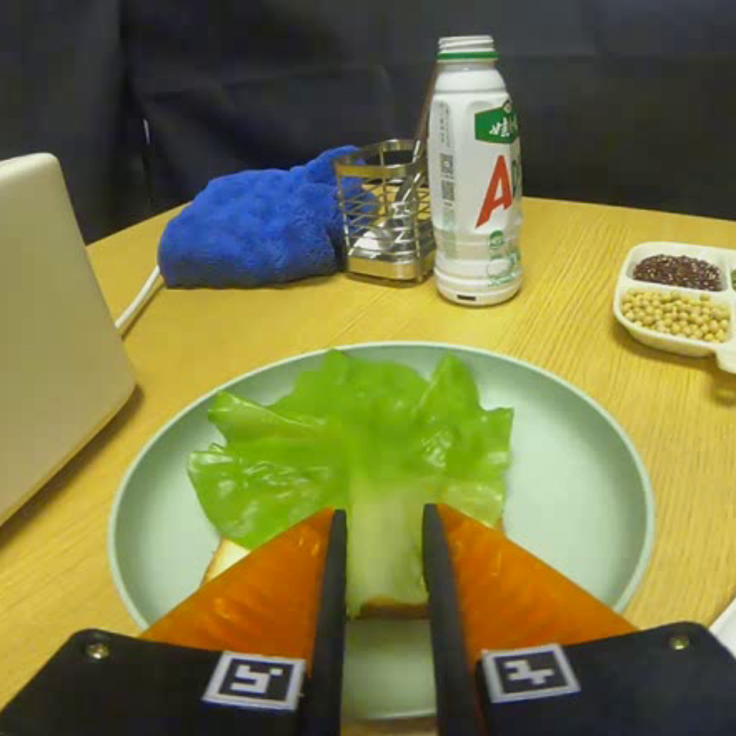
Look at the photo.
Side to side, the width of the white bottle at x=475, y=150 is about 6.2 cm.
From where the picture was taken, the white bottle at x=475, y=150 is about 33.3 cm away.
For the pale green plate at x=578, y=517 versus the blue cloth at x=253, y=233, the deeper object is the blue cloth.
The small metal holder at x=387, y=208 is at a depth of 41.9 cm.
